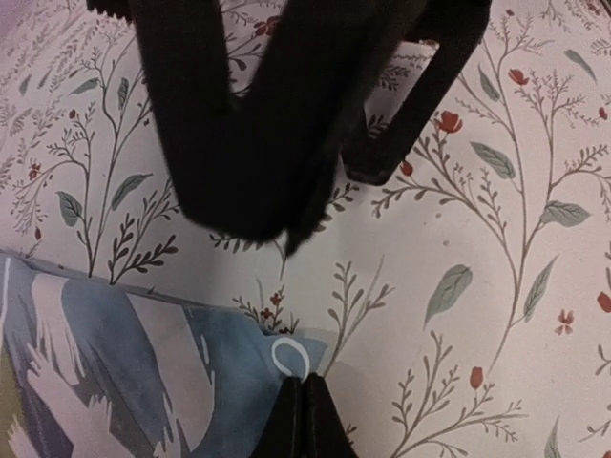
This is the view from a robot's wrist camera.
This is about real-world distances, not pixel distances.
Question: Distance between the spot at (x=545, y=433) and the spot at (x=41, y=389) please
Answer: Somewhere around 21.1 cm.

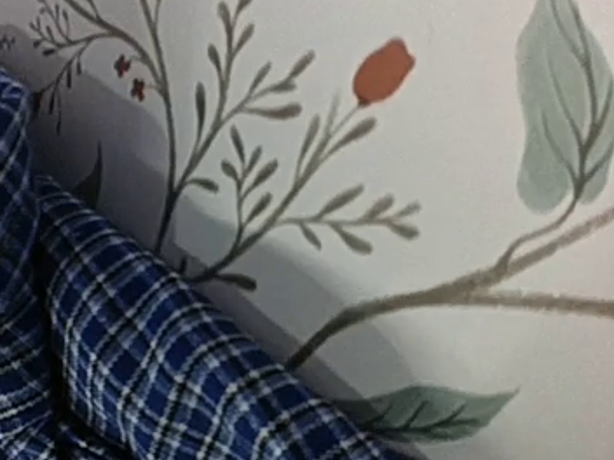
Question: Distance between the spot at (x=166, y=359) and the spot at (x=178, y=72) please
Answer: Somewhere around 4.7 cm.

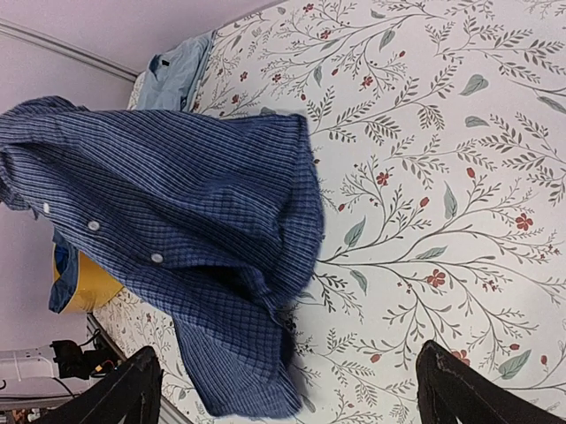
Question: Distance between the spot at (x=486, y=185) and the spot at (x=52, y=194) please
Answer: Somewhere around 38.3 cm.

